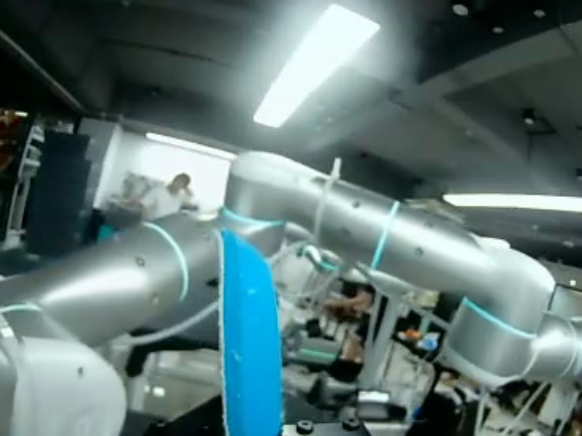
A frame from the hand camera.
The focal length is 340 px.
the spot at pixel x=153, y=87 depth: 4.26 metres.
3D distance between the spot at pixel x=134, y=145 and the spot at pixel x=81, y=154: 3.20 metres.
line length the spot at pixel x=265, y=59 to the spot at pixel x=153, y=87: 2.02 metres.
